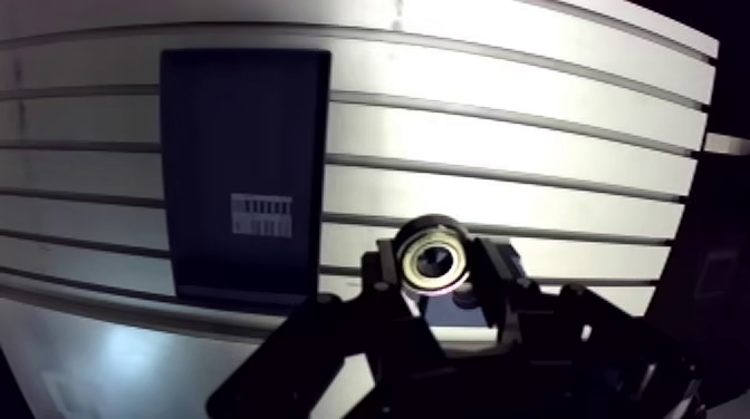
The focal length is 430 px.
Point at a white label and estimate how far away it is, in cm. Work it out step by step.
Pixel: (261, 211)
Endpoints: (232, 215), (290, 215)
Span in the image = 290 - 232 = 58 px
Real span: about 4.9 cm
Distance = focal length * real span / span in the image = 430 * 4.9 / 58 = 36.3 cm
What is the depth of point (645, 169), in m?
0.343
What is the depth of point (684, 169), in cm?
34.3
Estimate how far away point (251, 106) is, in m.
0.312
